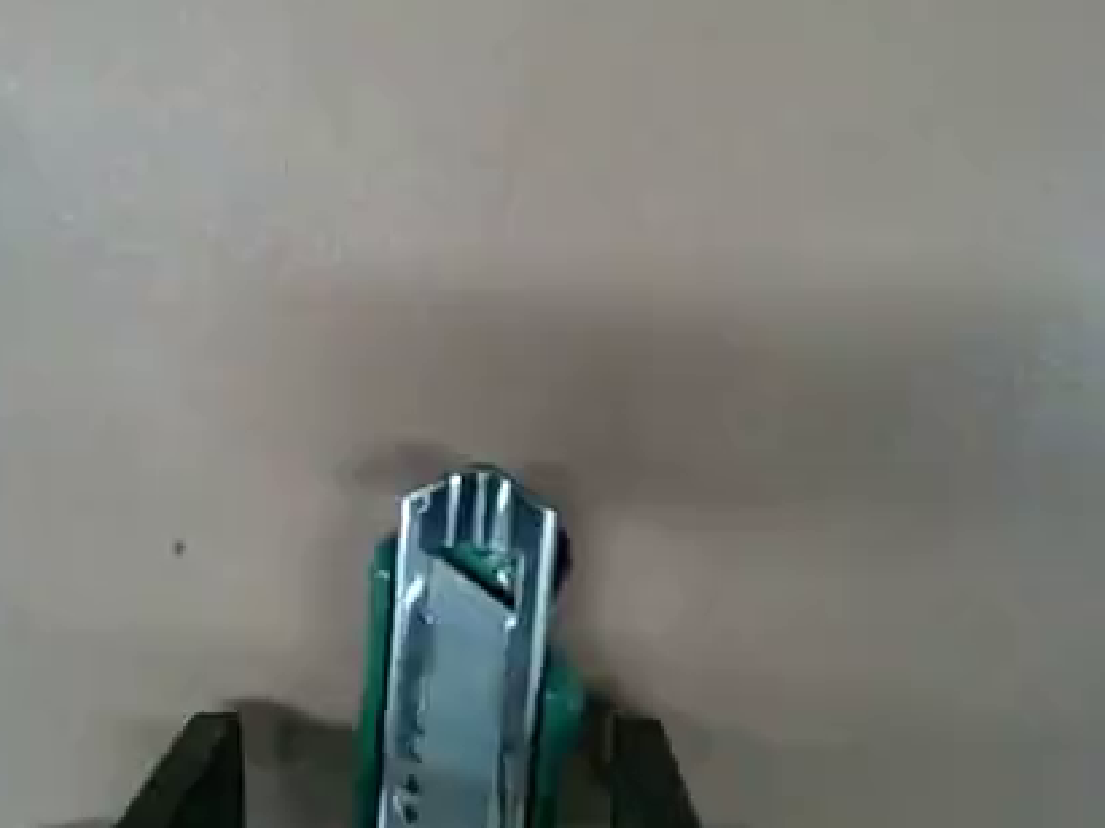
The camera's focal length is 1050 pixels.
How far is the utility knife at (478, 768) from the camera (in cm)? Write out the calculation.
Actual size ≈ 2.8 cm
Edges: (357, 755), (560, 777)
Apparent size = sqrt((560 - 357)^2 + (777 - 755)^2) = 204 px
Depth = focal length * actual size / apparent size = 1050 * 2.8 / 204 = 14.4 cm
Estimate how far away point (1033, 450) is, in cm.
14.7
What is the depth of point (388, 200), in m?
0.148
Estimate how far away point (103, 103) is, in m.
0.148
